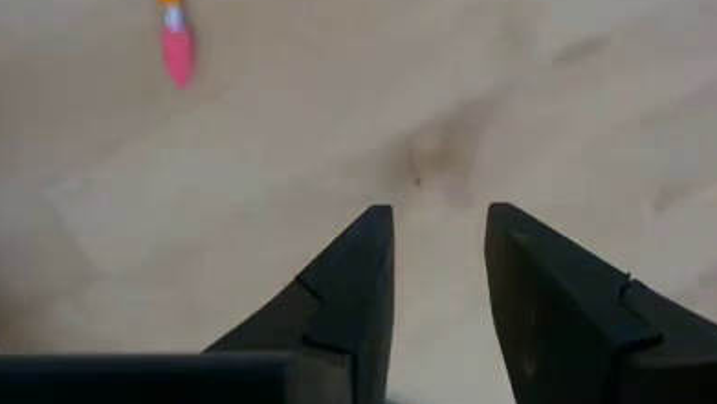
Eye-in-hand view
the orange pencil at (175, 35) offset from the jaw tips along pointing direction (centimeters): 12.6
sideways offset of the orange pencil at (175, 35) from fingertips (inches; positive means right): -3.5
